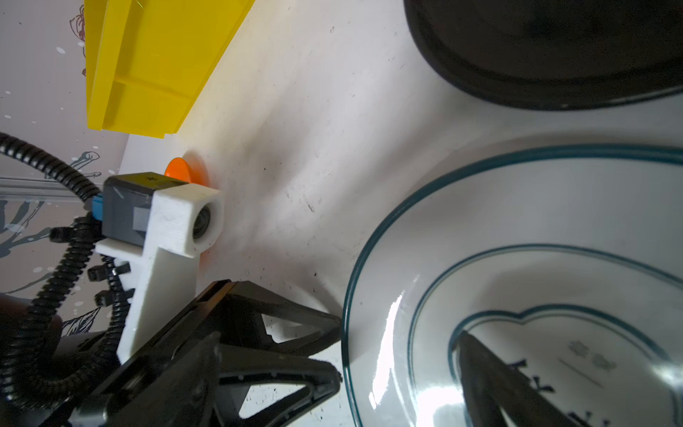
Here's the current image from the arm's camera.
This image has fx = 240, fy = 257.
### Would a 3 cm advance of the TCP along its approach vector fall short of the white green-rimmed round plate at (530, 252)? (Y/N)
N

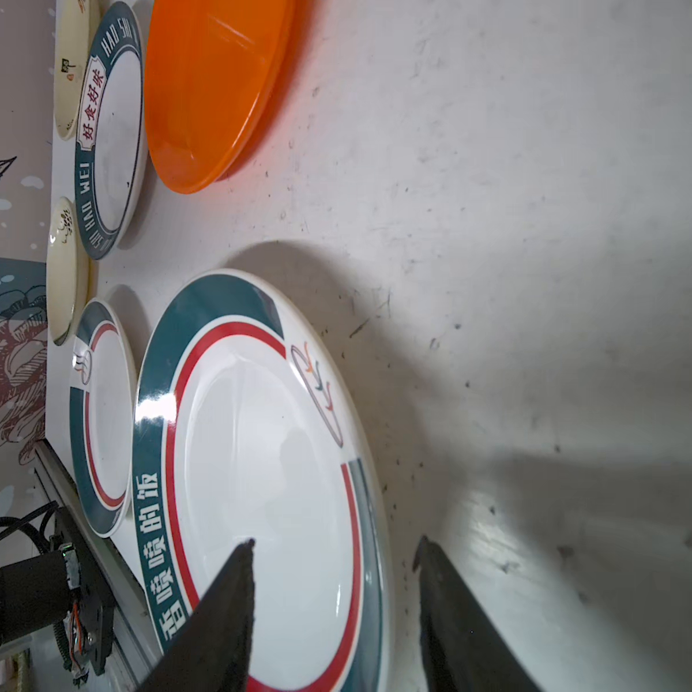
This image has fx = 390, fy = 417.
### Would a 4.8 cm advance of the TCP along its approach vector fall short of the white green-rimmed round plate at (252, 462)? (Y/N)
Y

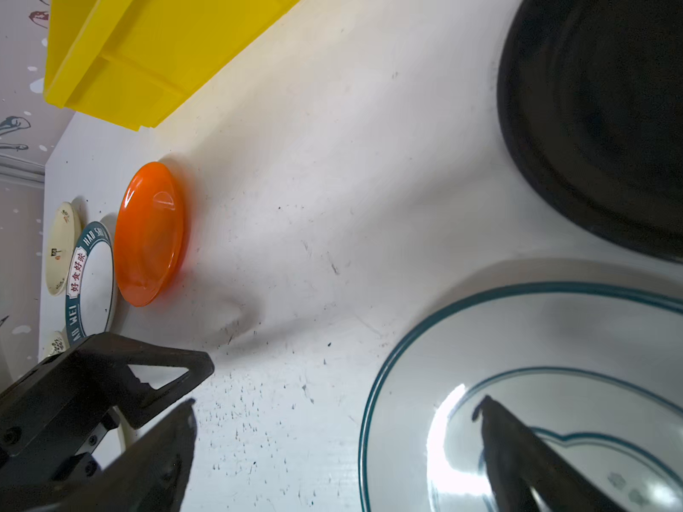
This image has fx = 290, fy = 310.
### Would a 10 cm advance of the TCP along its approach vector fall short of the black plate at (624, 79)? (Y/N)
N

